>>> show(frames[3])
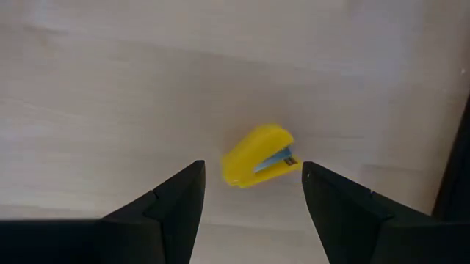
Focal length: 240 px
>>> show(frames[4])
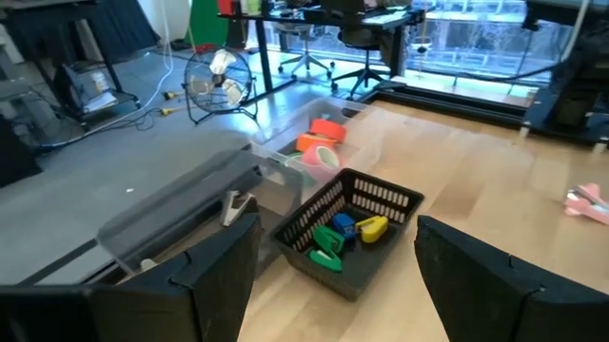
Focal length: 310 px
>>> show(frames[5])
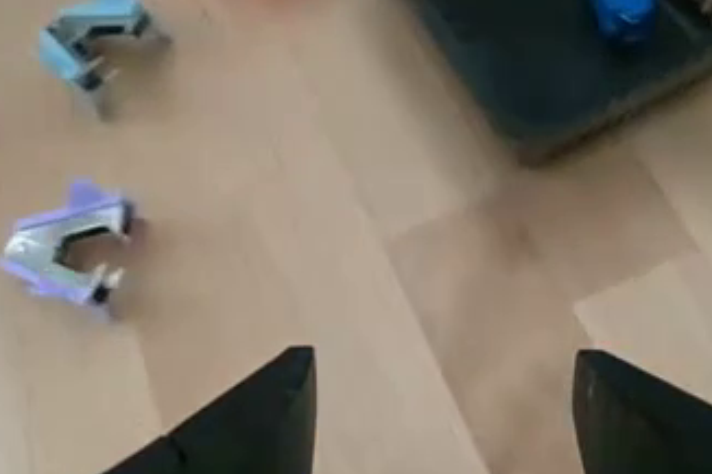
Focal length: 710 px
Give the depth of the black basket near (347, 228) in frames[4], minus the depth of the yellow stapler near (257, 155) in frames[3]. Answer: 26.0 centimeters
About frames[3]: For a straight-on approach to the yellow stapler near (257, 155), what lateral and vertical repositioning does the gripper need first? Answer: Right by 0.1 centimeters, up by 0.3 centimeters
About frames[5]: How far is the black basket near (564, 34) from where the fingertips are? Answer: About 20.2 centimeters
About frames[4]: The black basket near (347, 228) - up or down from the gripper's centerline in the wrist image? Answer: Down
